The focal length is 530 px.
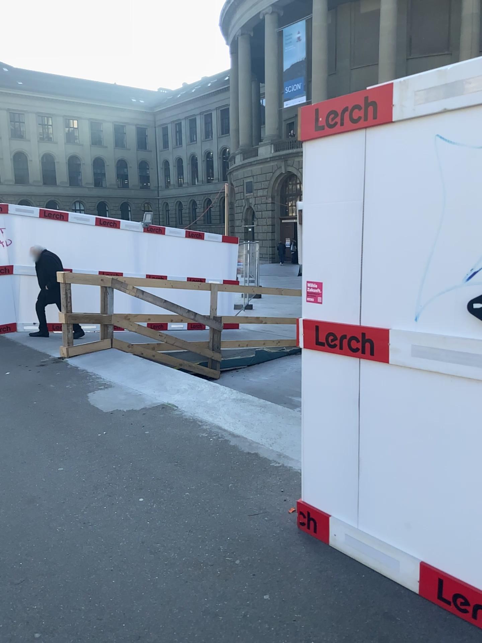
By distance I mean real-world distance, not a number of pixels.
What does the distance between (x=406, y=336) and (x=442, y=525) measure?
30.5 inches

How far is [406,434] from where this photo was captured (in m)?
2.23

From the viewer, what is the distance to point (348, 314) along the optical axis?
95.2 inches

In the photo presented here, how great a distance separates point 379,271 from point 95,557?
190cm

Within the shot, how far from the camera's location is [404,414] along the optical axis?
7.31 feet

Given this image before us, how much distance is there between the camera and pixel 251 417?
4.39 meters

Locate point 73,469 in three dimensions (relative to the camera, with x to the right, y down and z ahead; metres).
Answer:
(-1.11, 1.03, 3.51)

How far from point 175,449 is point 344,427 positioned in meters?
1.66

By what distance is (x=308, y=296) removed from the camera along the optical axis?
2.59 meters

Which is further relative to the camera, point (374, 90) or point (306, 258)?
point (306, 258)

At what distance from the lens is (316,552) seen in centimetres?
256

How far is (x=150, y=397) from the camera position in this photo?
16.1 ft

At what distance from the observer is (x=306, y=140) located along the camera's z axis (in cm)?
247

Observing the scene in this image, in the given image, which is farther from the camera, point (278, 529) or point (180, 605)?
point (278, 529)

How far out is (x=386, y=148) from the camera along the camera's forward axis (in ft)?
7.17

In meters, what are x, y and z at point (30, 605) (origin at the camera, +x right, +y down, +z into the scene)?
(-0.89, 1.24, 2.26)

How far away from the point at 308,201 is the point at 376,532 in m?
1.55

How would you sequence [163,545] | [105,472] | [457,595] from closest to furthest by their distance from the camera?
1. [457,595]
2. [163,545]
3. [105,472]

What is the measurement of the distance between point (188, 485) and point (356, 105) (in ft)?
7.64

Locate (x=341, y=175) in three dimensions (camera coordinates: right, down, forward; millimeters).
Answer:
(452, -618, 2369)

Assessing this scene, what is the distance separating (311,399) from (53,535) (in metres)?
1.53

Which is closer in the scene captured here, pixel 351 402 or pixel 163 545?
pixel 351 402

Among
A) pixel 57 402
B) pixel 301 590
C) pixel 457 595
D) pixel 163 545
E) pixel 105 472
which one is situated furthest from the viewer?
pixel 57 402
